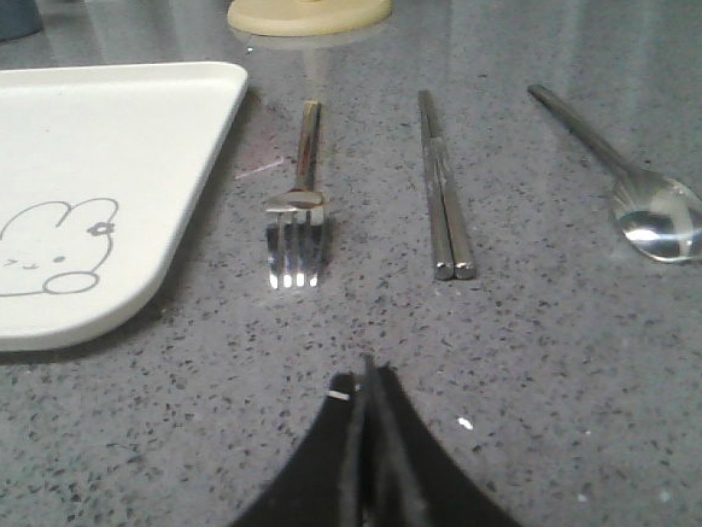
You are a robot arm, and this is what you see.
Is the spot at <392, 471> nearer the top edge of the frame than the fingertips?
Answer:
No.
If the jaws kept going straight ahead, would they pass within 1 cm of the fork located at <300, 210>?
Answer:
No
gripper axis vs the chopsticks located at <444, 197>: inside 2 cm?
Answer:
No
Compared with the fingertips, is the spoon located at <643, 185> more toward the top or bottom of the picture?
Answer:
The spoon located at <643, 185> is closer to the top edge than the fingertips.
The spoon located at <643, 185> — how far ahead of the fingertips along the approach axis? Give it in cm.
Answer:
Only counting the approach direction, the spoon located at <643, 185> is forward of the fingertip plane by 14.5 cm.
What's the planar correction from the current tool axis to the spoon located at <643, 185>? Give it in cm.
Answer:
The gripper is lined up with the spoon located at <643, 185> once it moves 11.5 cm to the right and 1.1 cm up.
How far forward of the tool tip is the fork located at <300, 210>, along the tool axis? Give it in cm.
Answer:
The approach depth from the fingertips to the fork located at <300, 210> is about 13.3 cm.
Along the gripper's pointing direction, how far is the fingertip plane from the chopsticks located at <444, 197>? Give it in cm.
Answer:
Moving straight along its axis, the tool tip reaches the level of the chopsticks located at <444, 197> after 16.0 cm.
